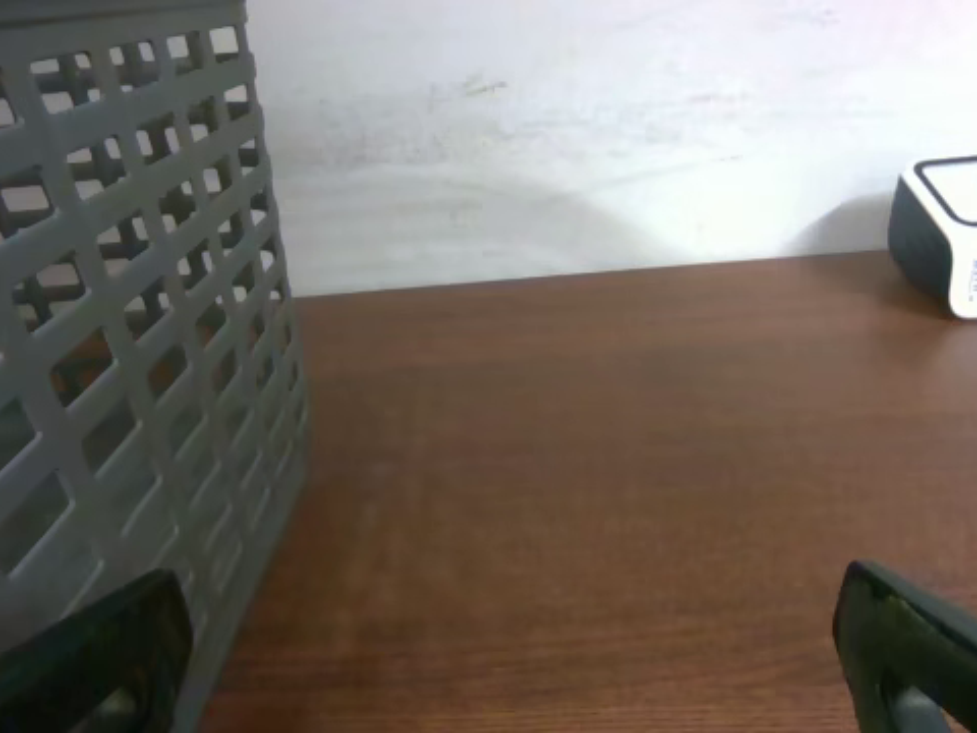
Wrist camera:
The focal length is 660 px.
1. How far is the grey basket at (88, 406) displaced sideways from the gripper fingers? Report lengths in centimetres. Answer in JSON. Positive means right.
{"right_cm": -11.5}
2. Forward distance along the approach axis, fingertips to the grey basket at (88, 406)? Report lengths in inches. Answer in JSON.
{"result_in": 3.3}
